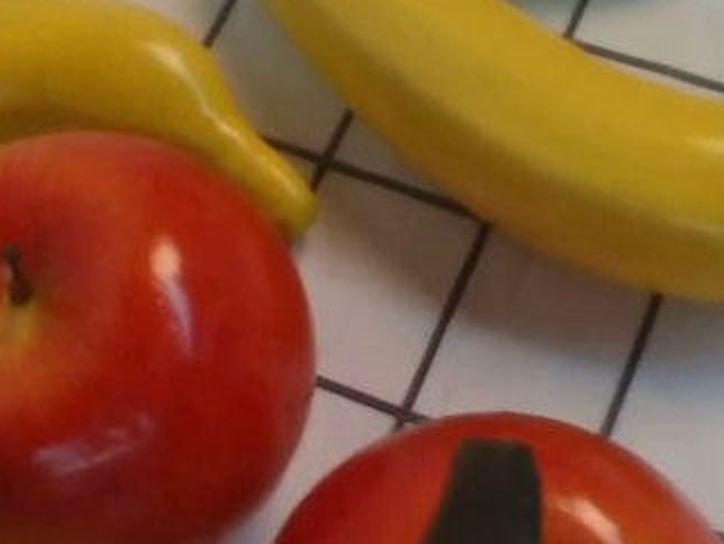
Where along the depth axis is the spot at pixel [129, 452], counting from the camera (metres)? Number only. 0.217
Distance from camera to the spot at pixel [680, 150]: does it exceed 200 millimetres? yes
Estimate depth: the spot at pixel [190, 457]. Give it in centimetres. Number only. 22.2
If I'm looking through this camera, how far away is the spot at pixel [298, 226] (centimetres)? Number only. 29.3
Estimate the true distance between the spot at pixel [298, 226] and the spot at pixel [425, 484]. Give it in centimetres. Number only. 10.1
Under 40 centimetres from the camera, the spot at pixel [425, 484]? yes
